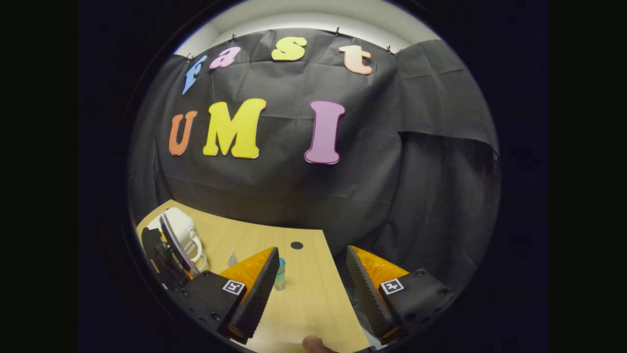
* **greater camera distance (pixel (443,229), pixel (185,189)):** pixel (185,189)
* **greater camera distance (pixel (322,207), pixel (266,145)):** pixel (322,207)
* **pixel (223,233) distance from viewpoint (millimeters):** 636
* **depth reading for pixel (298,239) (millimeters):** 698
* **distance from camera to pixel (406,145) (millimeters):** 718
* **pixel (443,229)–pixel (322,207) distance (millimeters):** 598
